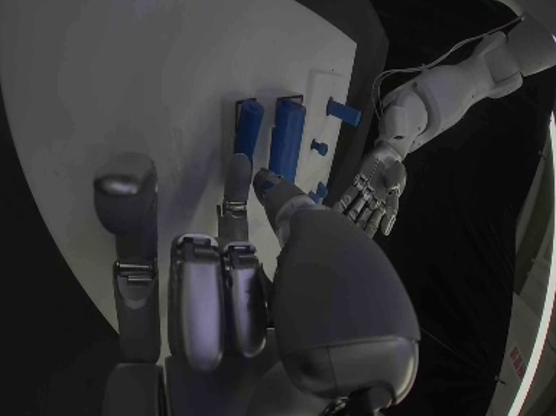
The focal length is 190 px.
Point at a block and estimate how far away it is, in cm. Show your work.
Pixel: (288, 133)
Endpoints: (272, 136), (301, 140)
Apparent size = sqrt((301 - 272)^2 + (140 - 136)^2) = 29 px
Physical size: about 2.4 cm
Depth = focal length * physical size / apparent size = 190 * 2.4 / 29 = 15.7 cm
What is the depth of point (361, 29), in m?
0.254
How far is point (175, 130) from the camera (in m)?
0.103
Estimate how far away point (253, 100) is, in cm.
12.3
